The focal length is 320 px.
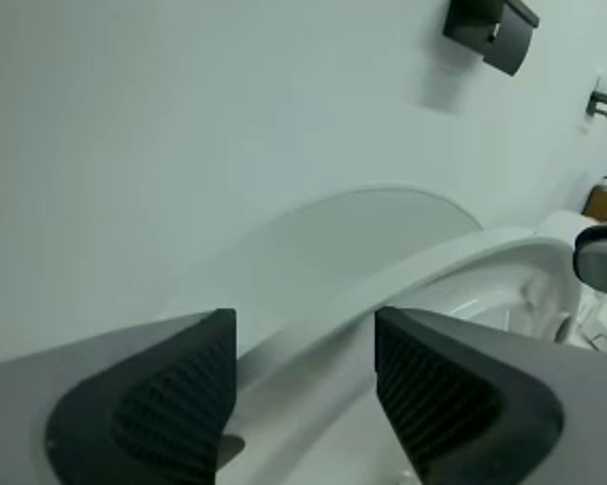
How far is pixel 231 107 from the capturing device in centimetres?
37.5

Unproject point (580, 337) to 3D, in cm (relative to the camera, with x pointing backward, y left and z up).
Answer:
(-76.6, -76.3, -31.1)

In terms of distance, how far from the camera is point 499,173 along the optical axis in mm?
823

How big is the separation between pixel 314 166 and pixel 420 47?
28.0 centimetres

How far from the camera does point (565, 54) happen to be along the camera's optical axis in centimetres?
72.1

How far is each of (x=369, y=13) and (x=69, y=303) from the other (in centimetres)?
61.9

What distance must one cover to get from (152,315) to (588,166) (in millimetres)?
2058

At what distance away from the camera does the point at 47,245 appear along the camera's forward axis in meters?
0.364

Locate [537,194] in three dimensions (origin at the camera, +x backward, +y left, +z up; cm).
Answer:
(-108.5, -90.5, 14.0)

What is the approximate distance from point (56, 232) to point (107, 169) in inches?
4.48

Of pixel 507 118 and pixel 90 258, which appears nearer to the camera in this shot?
pixel 90 258

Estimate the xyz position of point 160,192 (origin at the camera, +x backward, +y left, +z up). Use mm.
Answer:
(-399, 187, 59)

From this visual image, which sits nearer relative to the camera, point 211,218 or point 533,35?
point 211,218

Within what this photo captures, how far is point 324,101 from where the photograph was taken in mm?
435

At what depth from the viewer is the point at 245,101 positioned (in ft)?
1.246

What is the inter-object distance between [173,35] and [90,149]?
0.166 meters

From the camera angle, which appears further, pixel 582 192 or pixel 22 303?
pixel 582 192

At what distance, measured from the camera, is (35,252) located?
0.360m

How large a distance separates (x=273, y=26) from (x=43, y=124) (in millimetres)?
298

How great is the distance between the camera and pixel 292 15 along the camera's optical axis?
33.8 centimetres

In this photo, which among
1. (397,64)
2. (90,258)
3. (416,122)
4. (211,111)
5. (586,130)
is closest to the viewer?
(211,111)

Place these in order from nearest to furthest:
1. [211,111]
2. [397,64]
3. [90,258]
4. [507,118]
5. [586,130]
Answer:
1. [211,111]
2. [90,258]
3. [397,64]
4. [507,118]
5. [586,130]

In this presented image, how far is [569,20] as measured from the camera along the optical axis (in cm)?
65.3
